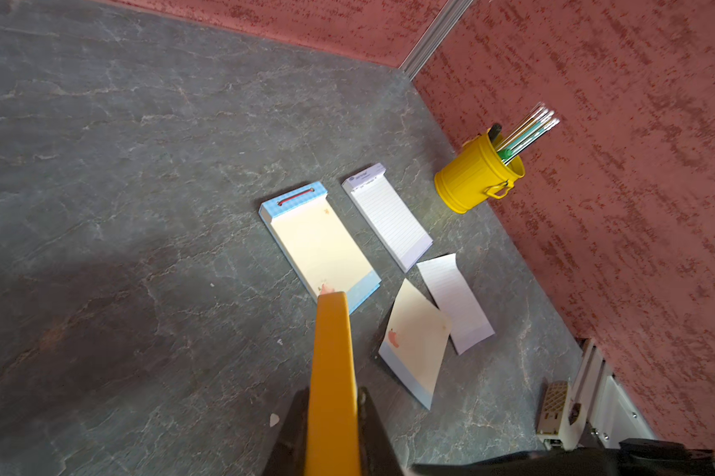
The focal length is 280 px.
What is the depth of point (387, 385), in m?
0.307
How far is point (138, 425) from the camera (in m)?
0.194
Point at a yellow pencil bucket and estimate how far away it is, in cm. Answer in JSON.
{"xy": [475, 178], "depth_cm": 48.6}
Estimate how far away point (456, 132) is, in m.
0.718
